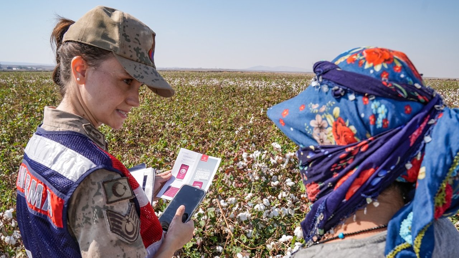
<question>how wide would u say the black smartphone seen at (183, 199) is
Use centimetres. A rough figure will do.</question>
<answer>Around 6 centimetres.</answer>
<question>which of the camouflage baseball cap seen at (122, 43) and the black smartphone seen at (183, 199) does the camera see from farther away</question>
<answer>The black smartphone.</answer>
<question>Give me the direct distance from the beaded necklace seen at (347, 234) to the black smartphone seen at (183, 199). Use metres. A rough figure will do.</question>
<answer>Around 0.43 metres.</answer>
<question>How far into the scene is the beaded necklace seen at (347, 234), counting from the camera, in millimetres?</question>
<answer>Around 562 millimetres.</answer>
